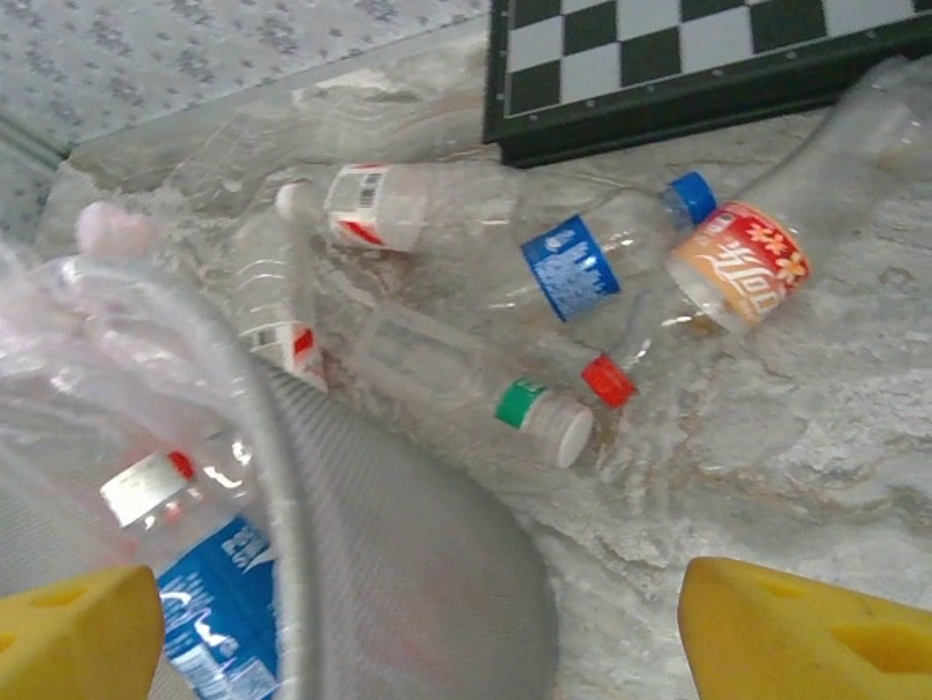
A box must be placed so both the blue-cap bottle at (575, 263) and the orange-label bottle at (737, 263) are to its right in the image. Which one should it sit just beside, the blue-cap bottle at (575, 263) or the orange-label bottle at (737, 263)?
the blue-cap bottle
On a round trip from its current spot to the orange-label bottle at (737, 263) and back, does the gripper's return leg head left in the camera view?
yes
